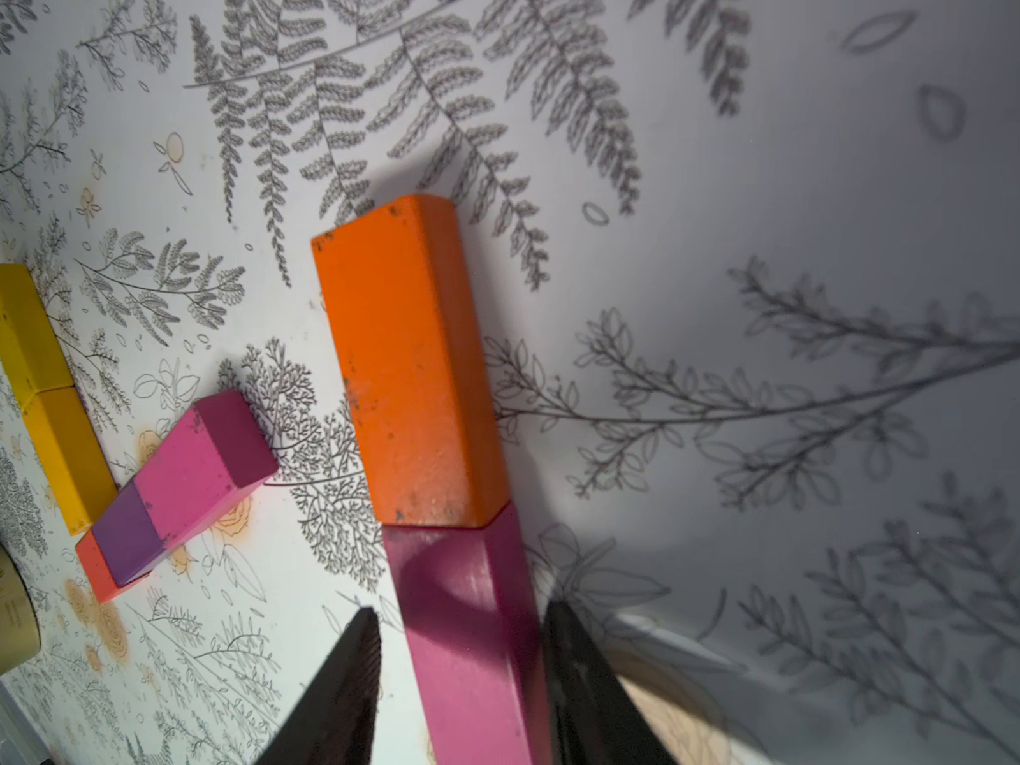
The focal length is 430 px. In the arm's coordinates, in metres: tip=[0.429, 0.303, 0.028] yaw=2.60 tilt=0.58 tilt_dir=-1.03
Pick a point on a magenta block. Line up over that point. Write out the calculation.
Magenta block: pixel (468, 649)
Going straight down, the gripper lands at: (460, 630)
Offset right in the image ≈ 0.005 m
Offset up in the image ≈ 0.001 m
Image right, in the arm's axes = (cos(yaw), sin(yaw)) = (cos(2.60), sin(2.60)) = (-0.857, 0.516)
Image up, in the arm's axes = (-sin(yaw), cos(yaw)) = (-0.516, -0.857)
Move = offset right × image right + offset up × image up = 0.005 × (-0.857, 0.516) + 0.001 × (-0.516, -0.857) = (-0.005, 0.002) m
New position = tip + move = (0.429, 0.303) + (-0.005, 0.002) = (0.424, 0.305) m
Length of the move = √((-0.005)² + 0.002²) = 0.005 m
Lined up to begin with (within 0.02 m)? 0.005 < 0.02, so yes
